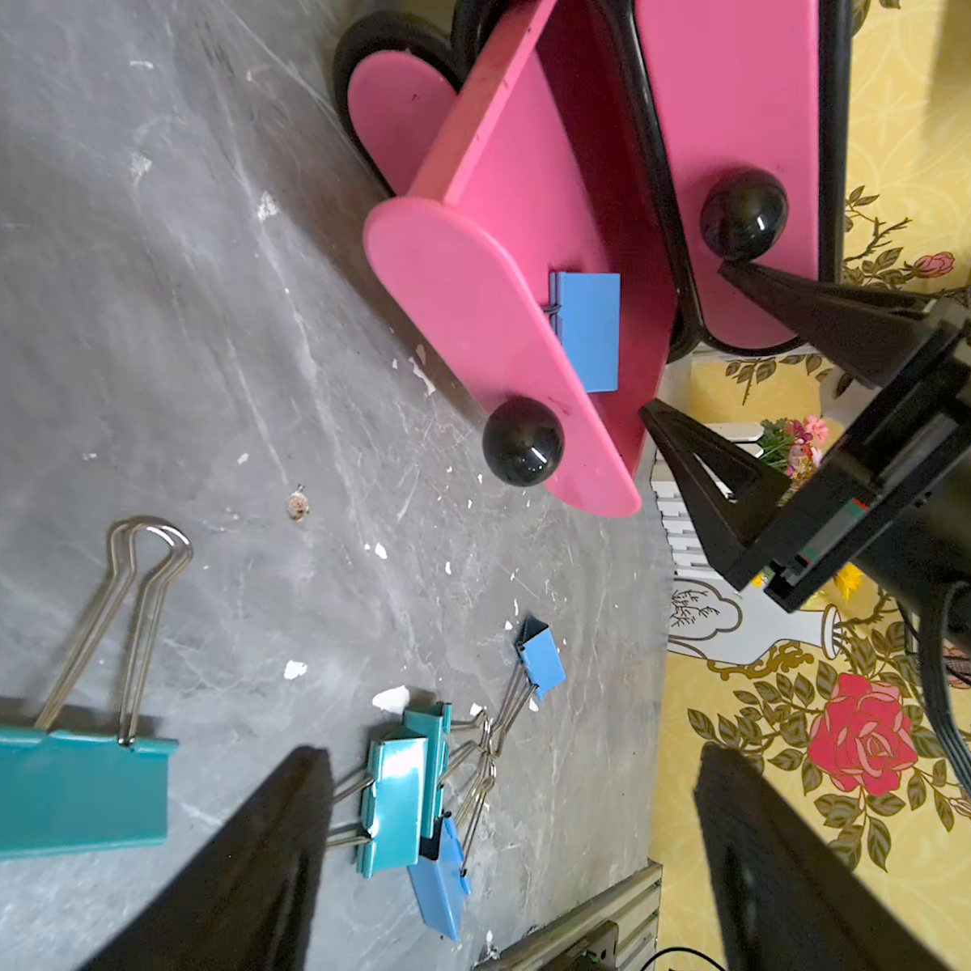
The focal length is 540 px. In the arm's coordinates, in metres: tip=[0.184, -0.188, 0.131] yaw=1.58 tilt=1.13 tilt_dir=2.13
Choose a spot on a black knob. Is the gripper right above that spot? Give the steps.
Black knob: at (748, 200)
Going straight down, the gripper lands at: (126, 664)
Offset right in the picture ~ 0.128 m
Offset up in the picture ~ 0.145 m
Picture right, in the arm's axes = (cos(yaw), sin(yaw)) = (cos(1.58), sin(1.58)) = (-0.009, 1.000)
Picture up, in the arm's axes = (-sin(yaw), cos(yaw)) = (-1.000, -0.009)
Move = offset right * picture right + offset up * picture up = 0.128 * (-0.009, 1.000) + 0.145 * (-1.000, -0.009) = (-0.146, 0.127) m
Goal = tip + move = (0.184, -0.188) + (-0.146, 0.127) = (0.038, -0.061) m
Length of the move = sqrt((-0.146)**2 + 0.127**2) = 0.194 m
Lined up (within 0.02 m)? 0.194 >= 0.02, so no
